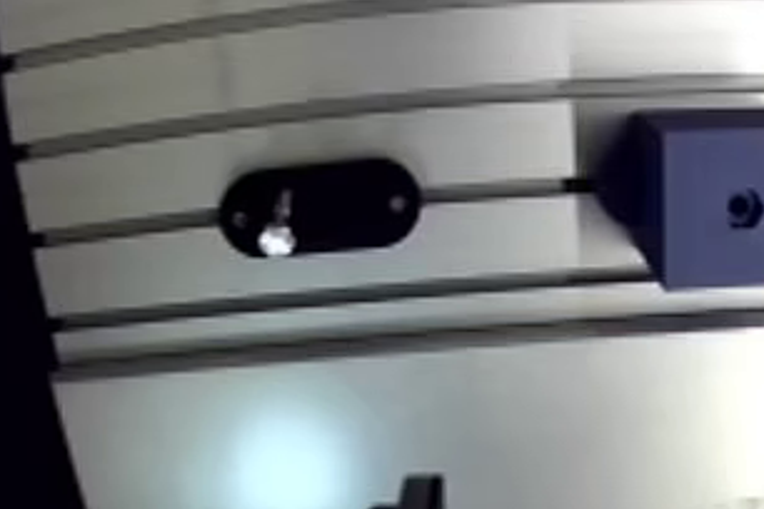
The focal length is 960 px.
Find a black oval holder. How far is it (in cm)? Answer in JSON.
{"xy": [323, 208], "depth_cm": 46.7}
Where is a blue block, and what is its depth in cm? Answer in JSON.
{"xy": [720, 200], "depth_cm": 41.9}
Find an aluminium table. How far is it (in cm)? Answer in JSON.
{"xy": [533, 480], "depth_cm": 53.8}
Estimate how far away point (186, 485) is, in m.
0.527
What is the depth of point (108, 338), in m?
0.503
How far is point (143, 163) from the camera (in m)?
0.466
